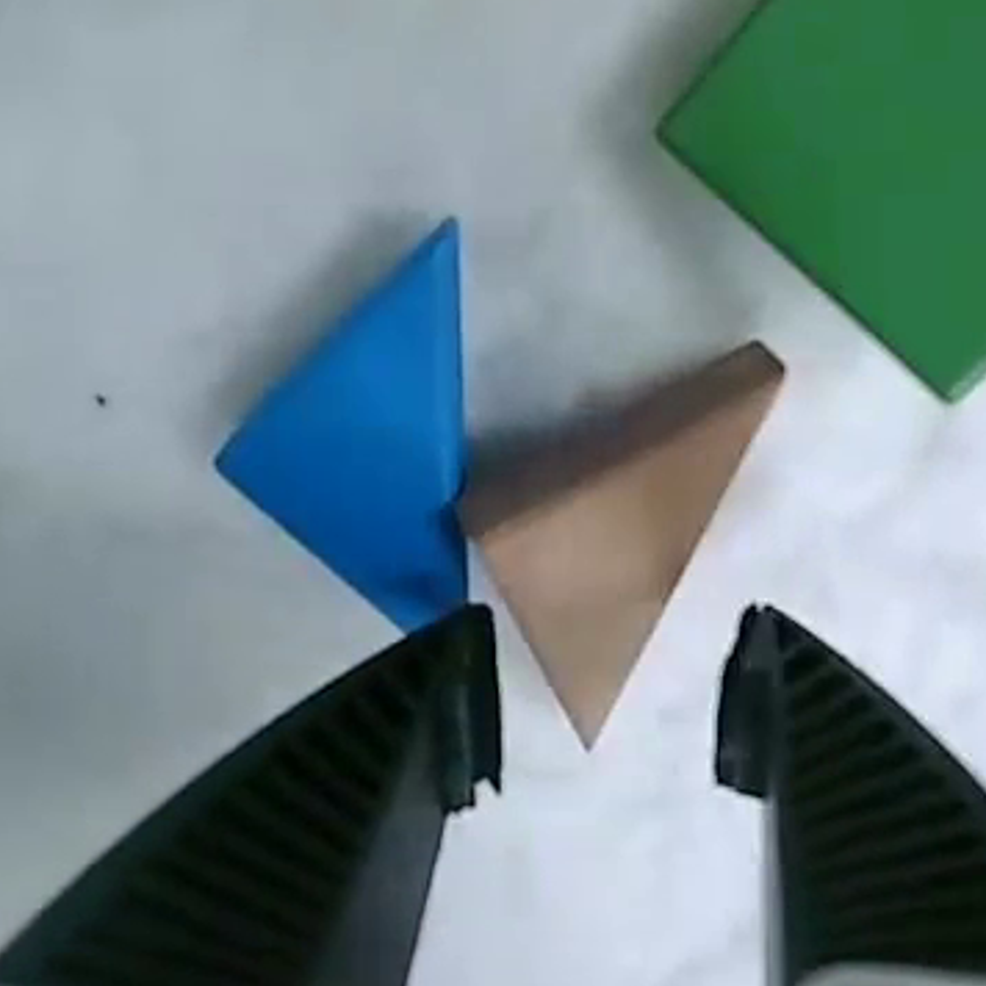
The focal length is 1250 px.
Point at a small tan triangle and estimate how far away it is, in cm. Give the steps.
Location: (613, 535)
Edges: (504, 455), (693, 554)
Size in pixels = √((693 - 504)² + (554 - 455)²) = 213 px
True size ≈ 2.5 cm
Depth = focal length × true size / size in pixels = 1250 × 2.5 / 213 = 14.7 cm
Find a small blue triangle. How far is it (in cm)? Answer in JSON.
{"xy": [372, 444], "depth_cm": 13.6}
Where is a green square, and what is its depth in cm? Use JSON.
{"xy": [970, 92], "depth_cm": 11.5}
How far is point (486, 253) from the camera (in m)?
0.135
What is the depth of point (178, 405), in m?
0.144
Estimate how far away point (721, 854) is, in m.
0.165
